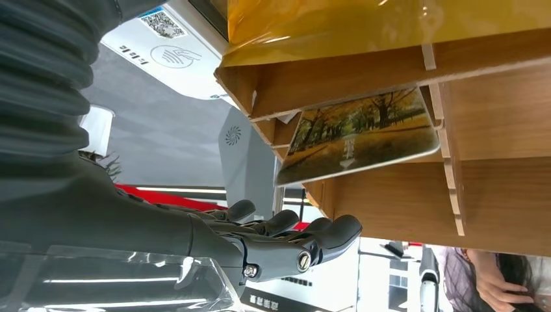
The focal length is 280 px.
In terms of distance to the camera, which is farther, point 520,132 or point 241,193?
point 241,193

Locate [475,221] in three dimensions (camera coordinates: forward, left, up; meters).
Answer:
(0.189, -0.137, -0.042)

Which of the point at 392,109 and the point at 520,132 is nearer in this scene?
the point at 392,109

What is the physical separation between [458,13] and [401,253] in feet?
11.08

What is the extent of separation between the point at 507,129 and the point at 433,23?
122 millimetres

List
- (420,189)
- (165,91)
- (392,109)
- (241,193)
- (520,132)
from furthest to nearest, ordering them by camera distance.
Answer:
(165,91) > (241,193) > (420,189) > (520,132) > (392,109)

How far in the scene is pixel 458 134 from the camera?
18.5 cm

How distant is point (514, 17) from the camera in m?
0.08

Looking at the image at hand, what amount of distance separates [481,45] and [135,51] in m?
0.21

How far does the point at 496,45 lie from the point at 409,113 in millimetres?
40

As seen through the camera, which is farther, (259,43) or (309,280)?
(309,280)

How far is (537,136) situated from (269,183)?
1116 mm

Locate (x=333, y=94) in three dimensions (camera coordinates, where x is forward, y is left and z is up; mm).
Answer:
(136, -29, 31)

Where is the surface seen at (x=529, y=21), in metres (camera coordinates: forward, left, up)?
(0.083, -0.076, 0.041)

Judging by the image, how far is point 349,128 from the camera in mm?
112

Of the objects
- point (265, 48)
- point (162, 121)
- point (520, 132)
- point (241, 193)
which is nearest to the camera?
point (265, 48)

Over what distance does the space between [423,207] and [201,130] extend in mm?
2748

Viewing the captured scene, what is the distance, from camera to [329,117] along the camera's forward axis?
0.421 feet

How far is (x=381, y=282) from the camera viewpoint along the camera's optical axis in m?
4.97

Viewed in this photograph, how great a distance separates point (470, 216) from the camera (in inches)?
7.53

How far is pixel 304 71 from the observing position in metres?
0.15

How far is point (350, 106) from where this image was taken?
0.13m

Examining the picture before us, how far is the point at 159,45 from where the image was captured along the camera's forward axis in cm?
19.8
